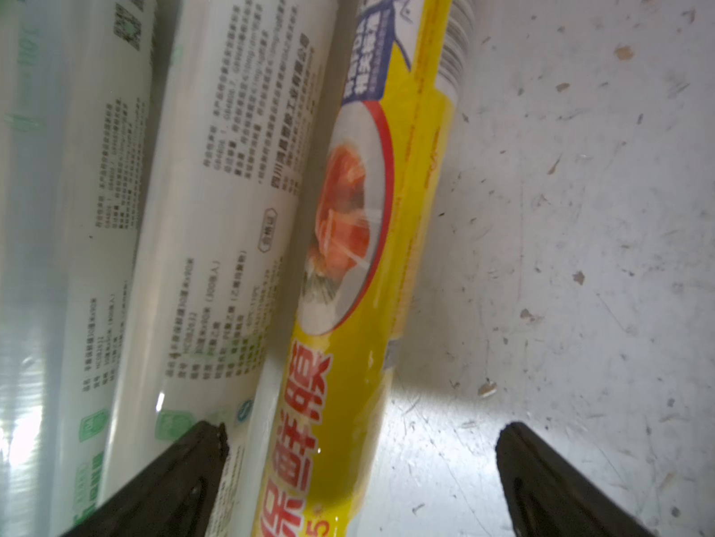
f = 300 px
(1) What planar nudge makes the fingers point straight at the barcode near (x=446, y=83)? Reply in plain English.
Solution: Needs 2.6 centimeters to the right and 9.4 centimeters up to point at the barcode near (x=446, y=83).
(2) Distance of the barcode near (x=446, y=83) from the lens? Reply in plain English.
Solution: 8.9 centimeters.
